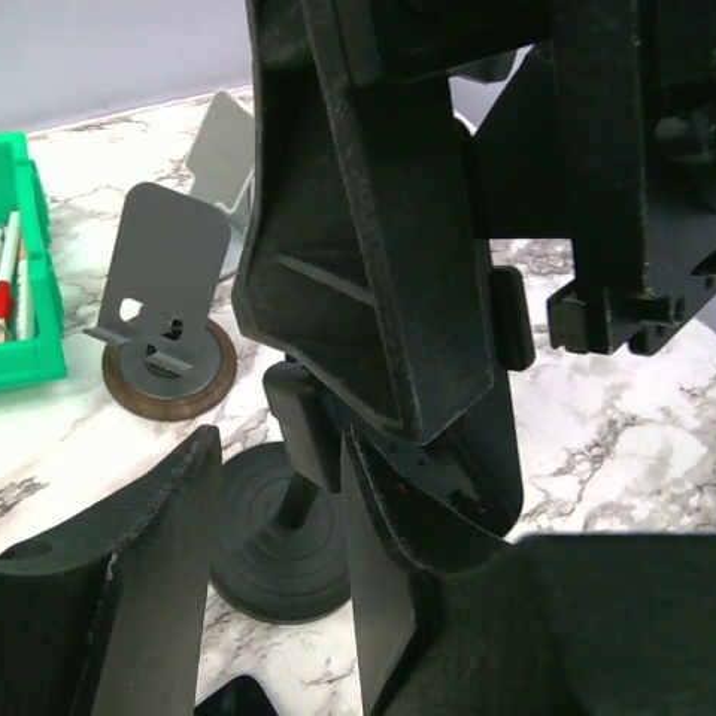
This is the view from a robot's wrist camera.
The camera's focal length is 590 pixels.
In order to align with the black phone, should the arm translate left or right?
Left.
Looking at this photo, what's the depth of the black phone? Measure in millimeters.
302 millimetres.
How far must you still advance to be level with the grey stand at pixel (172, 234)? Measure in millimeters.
193 millimetres.
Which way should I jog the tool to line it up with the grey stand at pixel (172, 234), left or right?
Left.
